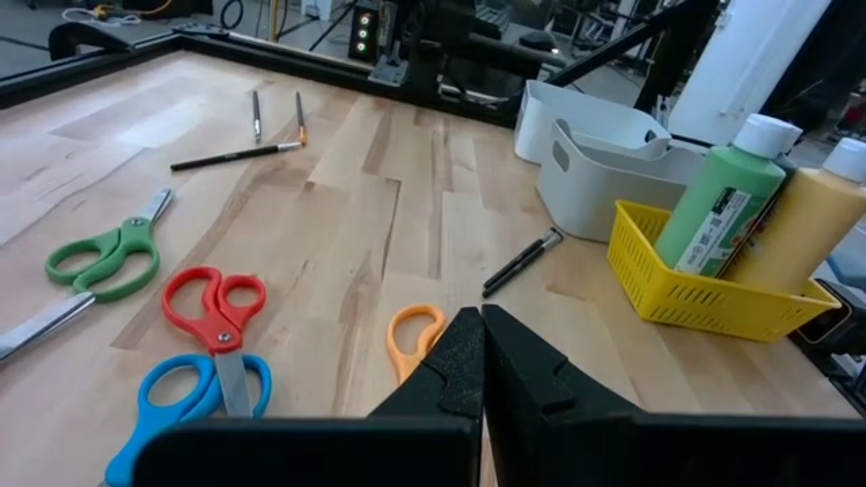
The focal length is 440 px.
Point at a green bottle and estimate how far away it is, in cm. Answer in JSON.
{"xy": [732, 188], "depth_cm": 29.1}
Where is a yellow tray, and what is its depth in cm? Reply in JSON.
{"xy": [693, 302], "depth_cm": 33.1}
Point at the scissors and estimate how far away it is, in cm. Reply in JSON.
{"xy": [196, 406], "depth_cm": 20.0}
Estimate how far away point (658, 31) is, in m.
0.639
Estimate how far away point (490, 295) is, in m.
0.333
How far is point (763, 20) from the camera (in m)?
3.079
